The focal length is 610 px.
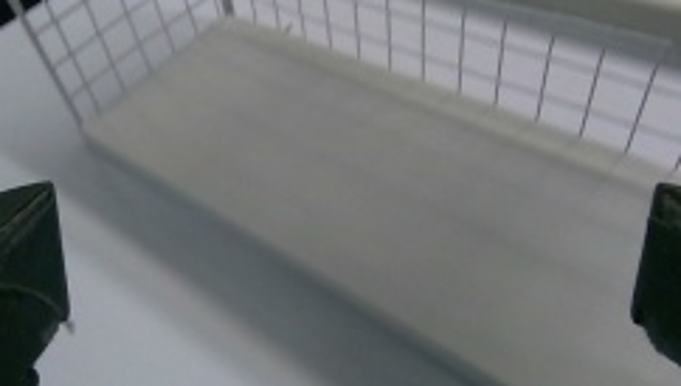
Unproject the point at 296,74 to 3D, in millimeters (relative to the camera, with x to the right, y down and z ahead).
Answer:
(-30, -80, 413)

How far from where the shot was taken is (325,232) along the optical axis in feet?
1.070

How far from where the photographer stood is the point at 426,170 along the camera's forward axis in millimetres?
347

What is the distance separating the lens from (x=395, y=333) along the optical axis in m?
0.300

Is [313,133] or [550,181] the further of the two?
[313,133]

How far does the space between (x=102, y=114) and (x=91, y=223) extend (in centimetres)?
8.6

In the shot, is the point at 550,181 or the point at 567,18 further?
the point at 550,181

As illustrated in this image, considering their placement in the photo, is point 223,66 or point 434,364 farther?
point 223,66

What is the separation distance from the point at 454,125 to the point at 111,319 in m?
0.223

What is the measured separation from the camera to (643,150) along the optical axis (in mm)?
355

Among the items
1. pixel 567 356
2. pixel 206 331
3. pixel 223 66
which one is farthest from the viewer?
pixel 223 66

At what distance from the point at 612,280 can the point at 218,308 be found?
0.192 meters

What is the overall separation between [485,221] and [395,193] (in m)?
0.050

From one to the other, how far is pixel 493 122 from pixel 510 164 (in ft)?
0.112

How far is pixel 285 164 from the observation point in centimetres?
36.0

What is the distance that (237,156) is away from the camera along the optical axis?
36.9 cm

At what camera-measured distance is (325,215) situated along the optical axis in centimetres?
33.3

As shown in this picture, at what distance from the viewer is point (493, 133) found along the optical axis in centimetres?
35.9

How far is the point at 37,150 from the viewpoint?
41.4 centimetres

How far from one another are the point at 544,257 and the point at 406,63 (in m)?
0.181

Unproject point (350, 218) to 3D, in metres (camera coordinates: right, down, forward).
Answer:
(0.005, 0.013, 0.330)

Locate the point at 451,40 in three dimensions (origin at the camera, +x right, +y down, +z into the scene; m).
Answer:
(0.079, -0.109, 0.441)

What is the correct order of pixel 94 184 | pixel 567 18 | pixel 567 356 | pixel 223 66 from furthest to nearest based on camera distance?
1. pixel 223 66
2. pixel 94 184
3. pixel 567 356
4. pixel 567 18
